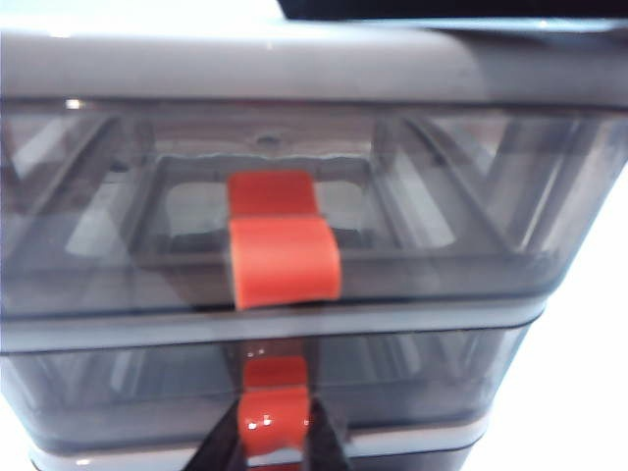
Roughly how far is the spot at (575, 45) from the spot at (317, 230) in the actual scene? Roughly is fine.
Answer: 0.05 metres
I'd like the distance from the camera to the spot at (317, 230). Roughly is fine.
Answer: 0.08 metres
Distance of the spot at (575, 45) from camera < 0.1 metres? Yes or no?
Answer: yes
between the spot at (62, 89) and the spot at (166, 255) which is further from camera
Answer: the spot at (166, 255)
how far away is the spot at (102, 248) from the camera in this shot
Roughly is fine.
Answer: 0.08 metres
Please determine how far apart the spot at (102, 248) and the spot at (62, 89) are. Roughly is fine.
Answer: 0.03 metres
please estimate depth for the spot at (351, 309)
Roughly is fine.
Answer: 0.10 metres
